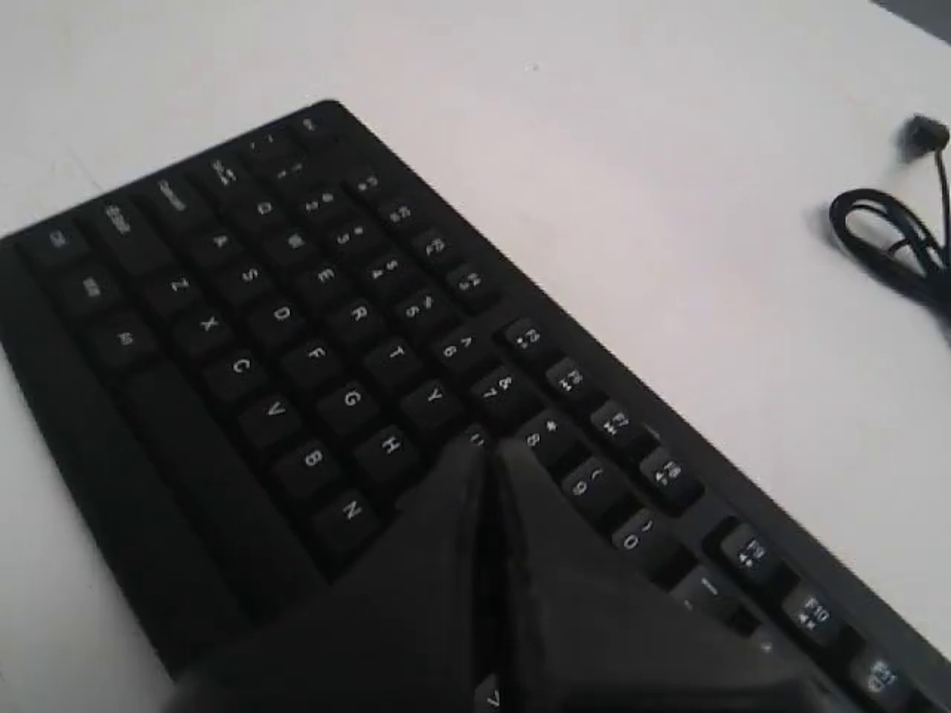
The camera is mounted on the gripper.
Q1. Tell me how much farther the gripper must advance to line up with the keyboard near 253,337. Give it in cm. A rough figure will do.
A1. 11

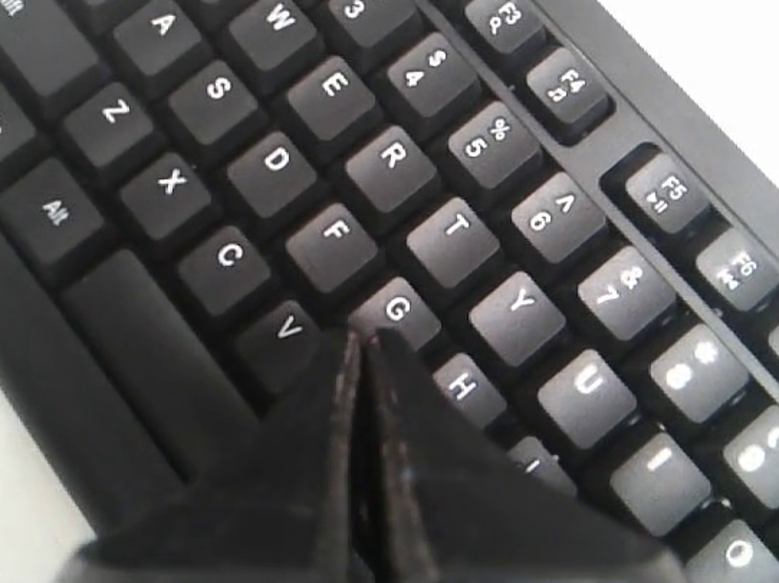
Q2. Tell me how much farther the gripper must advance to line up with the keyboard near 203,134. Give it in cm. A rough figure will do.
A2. 4

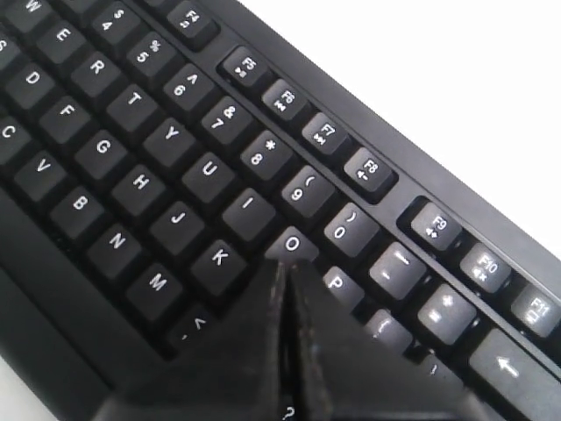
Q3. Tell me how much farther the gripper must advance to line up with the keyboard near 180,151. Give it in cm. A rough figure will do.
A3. 5

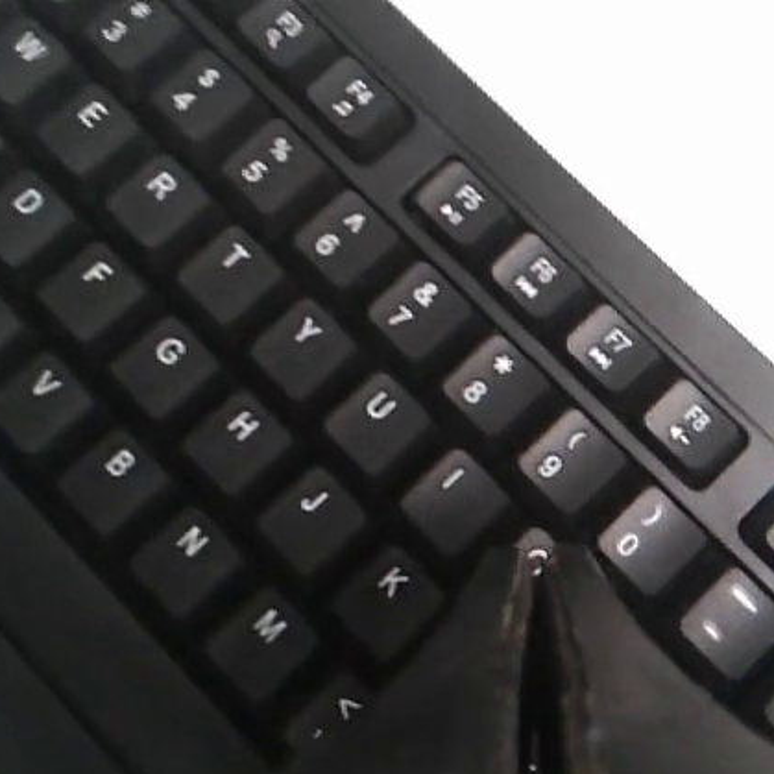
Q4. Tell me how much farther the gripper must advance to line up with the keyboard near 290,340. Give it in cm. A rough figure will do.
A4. 5

